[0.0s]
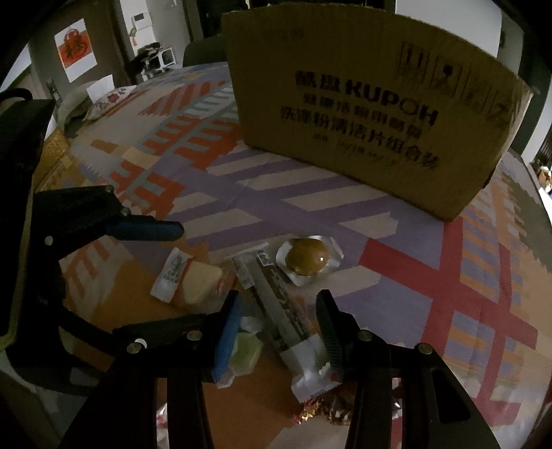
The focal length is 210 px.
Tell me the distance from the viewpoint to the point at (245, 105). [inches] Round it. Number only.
7
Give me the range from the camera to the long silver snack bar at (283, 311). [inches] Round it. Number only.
5
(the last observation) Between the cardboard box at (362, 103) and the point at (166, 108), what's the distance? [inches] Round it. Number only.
16
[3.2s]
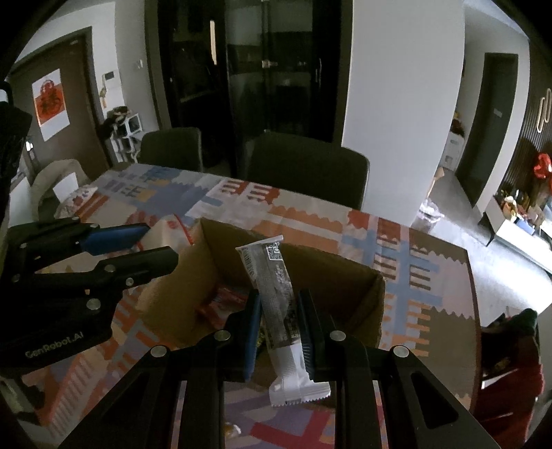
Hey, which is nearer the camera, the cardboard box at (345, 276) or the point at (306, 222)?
cardboard box at (345, 276)
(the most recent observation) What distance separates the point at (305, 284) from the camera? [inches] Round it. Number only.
10
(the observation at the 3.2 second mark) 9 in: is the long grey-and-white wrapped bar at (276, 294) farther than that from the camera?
no
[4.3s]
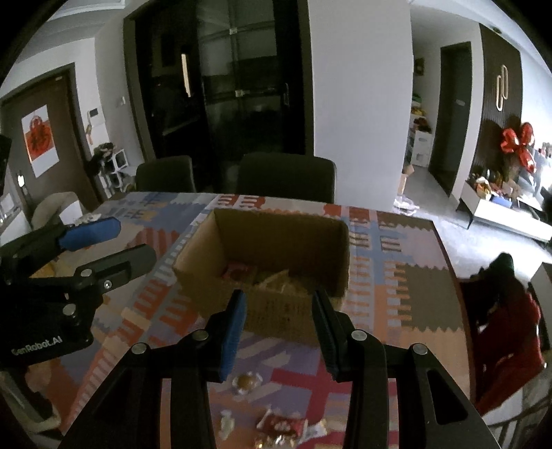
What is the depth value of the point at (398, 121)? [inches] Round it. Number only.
39
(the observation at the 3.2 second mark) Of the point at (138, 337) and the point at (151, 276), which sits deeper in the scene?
point at (138, 337)
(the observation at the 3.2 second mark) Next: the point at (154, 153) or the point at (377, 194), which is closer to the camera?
point at (154, 153)
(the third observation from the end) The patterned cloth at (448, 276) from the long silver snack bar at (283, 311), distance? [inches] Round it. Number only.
5
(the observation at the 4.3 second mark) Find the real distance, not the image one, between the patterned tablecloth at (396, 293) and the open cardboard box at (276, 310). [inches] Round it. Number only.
11
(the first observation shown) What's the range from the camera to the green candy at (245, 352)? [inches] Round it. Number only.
4
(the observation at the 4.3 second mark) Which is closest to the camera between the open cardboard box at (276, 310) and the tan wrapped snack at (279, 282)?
open cardboard box
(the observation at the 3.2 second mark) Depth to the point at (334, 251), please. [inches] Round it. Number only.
16
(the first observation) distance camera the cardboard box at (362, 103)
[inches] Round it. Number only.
5
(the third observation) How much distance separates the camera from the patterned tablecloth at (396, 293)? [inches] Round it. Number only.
15
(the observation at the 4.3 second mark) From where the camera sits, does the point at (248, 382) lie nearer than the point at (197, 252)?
yes
